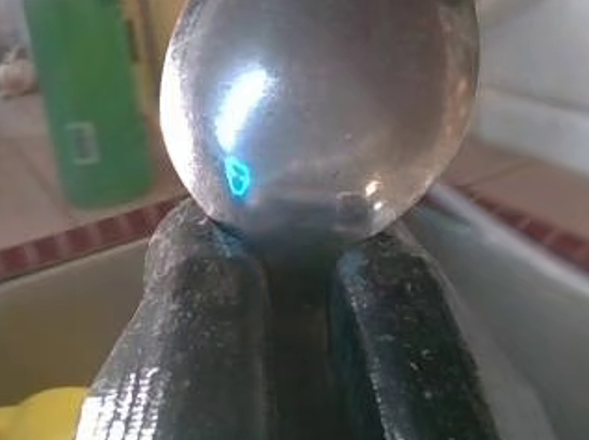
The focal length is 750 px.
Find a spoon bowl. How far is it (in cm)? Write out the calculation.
Pixel: (318, 62)
Opposite edges: (165, 54), (479, 66)
Apparent size = √((479 - 165)² + (66 - 54)²) = 314 px
Actual size ≈ 3.5 cm
Depth = focal length · actual size / apparent size = 750 · 3.5 / 314 = 8.4 cm
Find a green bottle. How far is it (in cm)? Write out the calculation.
Pixel: (84, 58)
Opposite edges: (29, 42), (126, 23)
Apparent size = √((126 - 29)² + (42 - 23)²) = 99 px
Actual size ≈ 5.8 cm
Depth = focal length · actual size / apparent size = 750 · 5.8 / 99 = 43.9 cm
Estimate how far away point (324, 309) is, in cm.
8.0
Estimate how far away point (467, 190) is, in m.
0.422
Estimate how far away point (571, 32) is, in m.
0.411
